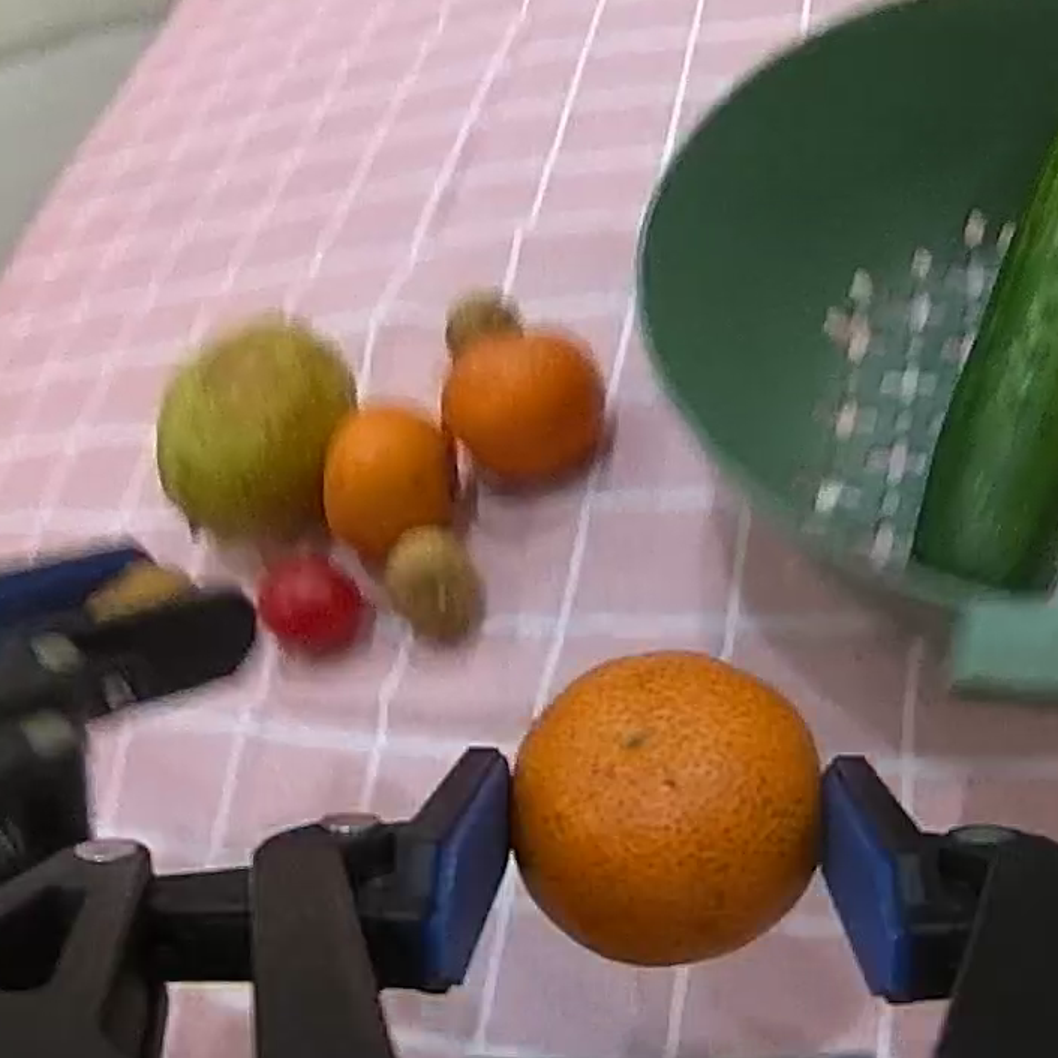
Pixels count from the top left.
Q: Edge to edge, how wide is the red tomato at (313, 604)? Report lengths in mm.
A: My estimate is 32 millimetres.
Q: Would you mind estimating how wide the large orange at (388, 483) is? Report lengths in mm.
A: Around 38 millimetres across.
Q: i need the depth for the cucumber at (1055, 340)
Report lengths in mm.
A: I'd estimate 254 millimetres.
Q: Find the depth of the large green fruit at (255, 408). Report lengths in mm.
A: Around 303 millimetres.
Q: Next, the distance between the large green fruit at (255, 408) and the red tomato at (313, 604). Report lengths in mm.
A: About 58 millimetres apart.
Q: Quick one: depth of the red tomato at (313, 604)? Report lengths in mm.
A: Close to 302 millimetres.
